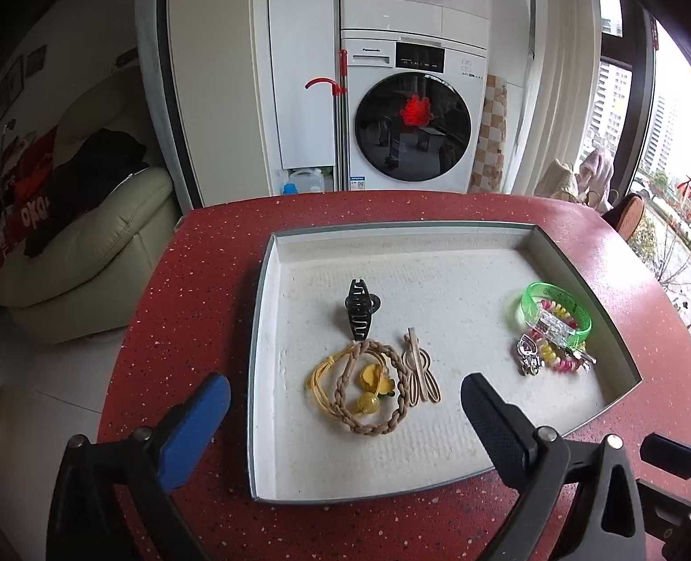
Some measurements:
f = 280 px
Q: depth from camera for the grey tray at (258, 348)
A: About 0.168 metres.
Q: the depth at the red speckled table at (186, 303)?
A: About 0.235 metres.
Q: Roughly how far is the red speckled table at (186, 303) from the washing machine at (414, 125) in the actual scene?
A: About 1.094 metres.
